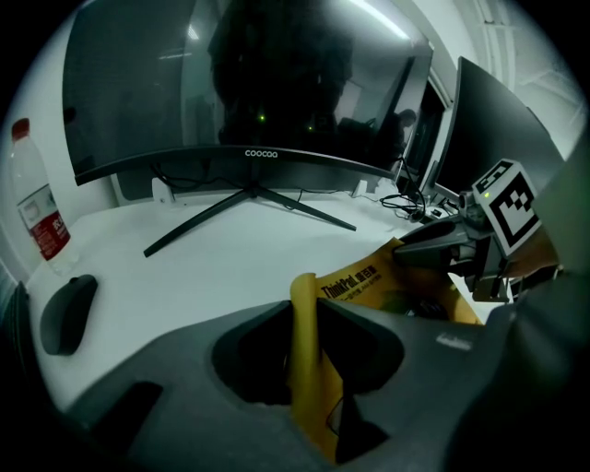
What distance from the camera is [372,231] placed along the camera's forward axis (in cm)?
26.1

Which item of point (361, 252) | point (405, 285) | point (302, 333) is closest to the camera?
point (302, 333)

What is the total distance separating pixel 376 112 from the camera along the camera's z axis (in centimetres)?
17.2

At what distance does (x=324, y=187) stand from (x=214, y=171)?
10.64 inches

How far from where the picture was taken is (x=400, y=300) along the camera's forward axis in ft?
0.439

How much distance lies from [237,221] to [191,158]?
114mm

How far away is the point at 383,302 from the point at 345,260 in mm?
71

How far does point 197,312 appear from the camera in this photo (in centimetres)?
9.6

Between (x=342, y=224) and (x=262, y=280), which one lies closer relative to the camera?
(x=262, y=280)

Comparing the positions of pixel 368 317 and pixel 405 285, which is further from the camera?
pixel 405 285

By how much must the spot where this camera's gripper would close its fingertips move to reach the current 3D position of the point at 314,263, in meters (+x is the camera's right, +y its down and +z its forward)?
(0.011, -0.017, 0.060)

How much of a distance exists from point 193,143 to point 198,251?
5.24 inches

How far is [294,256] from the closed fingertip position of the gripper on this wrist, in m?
0.070

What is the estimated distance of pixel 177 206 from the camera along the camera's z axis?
22.2cm

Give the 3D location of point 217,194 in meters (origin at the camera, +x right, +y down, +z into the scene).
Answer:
(-0.180, -0.086, 0.275)

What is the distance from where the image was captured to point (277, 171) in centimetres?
29.0

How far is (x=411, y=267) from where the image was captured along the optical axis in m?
0.167

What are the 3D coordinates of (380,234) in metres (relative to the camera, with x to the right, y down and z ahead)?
(0.163, 0.001, 0.258)

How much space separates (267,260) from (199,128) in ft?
0.586

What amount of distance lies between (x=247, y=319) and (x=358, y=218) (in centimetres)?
29.2

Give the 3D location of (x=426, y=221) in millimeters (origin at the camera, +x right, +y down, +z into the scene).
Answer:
(407, -40, 355)

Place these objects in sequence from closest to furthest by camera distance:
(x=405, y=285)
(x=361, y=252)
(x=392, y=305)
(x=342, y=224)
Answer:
(x=392, y=305) < (x=405, y=285) < (x=361, y=252) < (x=342, y=224)

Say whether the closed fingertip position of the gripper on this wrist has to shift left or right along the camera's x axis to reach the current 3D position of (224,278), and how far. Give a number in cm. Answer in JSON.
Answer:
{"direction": "left", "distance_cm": 8.5}

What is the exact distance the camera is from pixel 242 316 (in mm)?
68

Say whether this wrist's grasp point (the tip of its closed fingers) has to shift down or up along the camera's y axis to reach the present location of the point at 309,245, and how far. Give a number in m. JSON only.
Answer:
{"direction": "up", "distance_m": 0.037}

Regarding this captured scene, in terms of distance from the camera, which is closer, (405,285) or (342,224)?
(405,285)

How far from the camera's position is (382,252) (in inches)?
7.82
